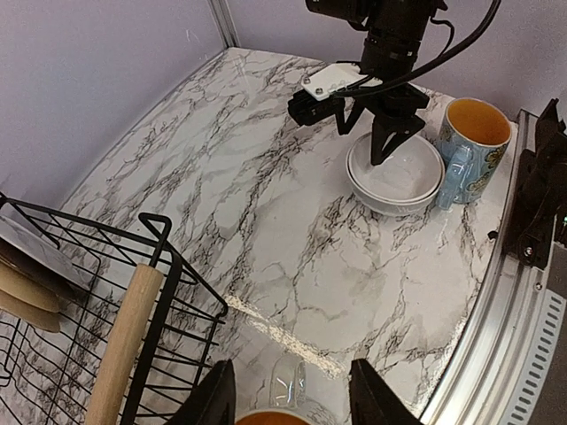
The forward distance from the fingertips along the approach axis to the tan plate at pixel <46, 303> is 16 cm.
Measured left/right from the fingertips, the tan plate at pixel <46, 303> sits 32 cm to the left.
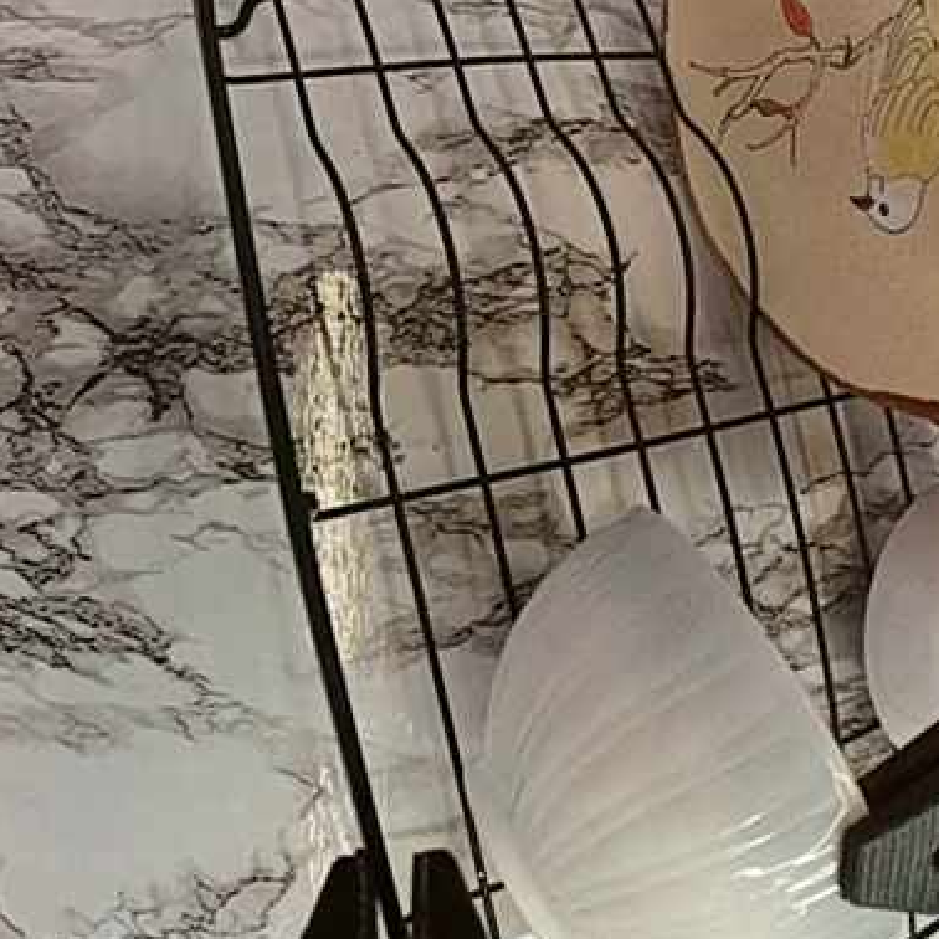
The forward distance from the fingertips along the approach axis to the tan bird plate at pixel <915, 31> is 14 cm.
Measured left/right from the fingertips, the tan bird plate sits 14 cm to the right.
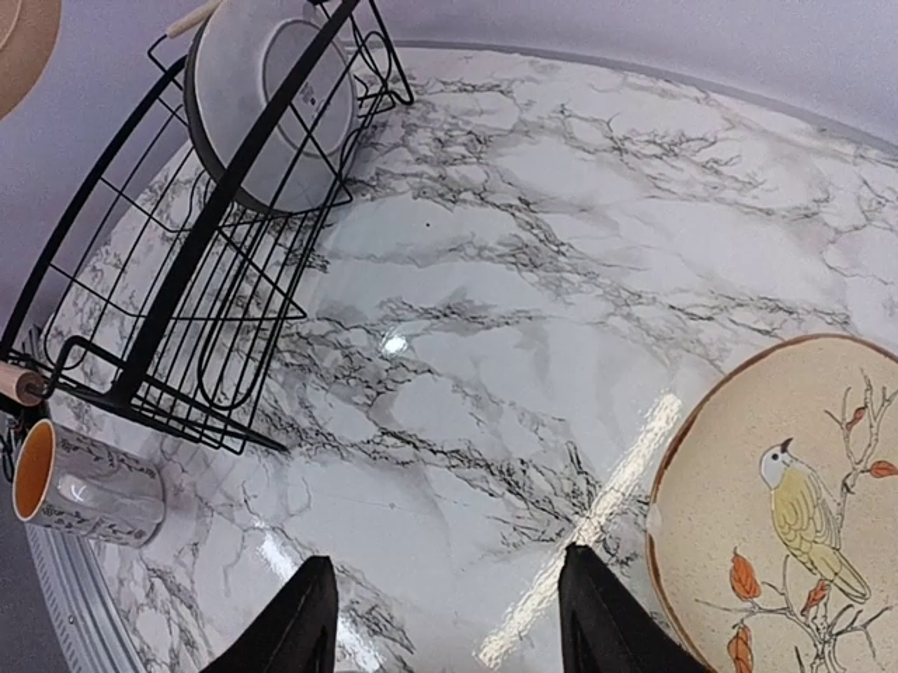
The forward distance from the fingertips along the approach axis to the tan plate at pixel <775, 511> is 7 cm.
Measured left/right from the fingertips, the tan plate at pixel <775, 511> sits 17 cm to the right.
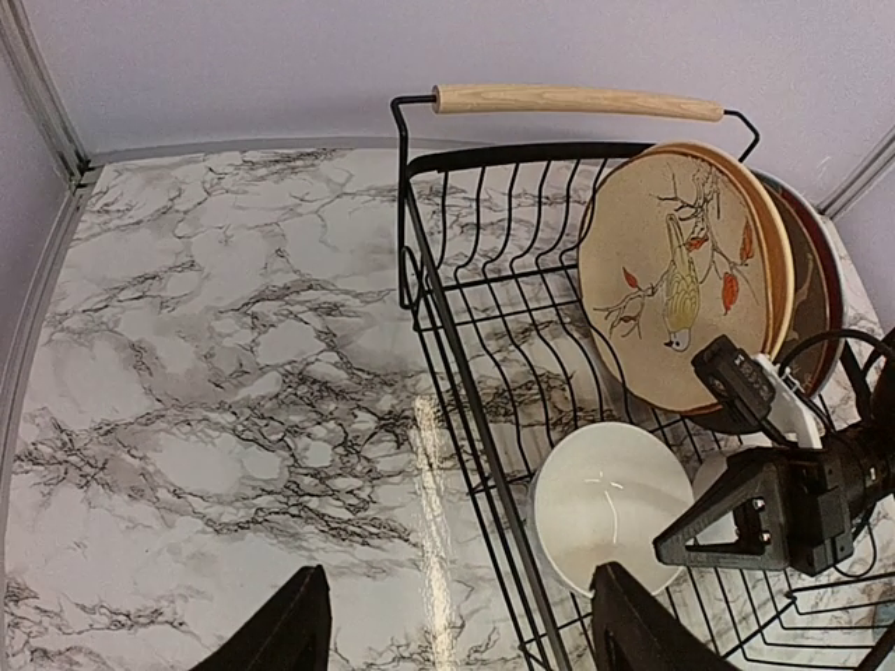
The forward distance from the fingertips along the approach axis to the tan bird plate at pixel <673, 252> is 25 cm.
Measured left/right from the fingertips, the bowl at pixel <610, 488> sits 11 cm to the right.
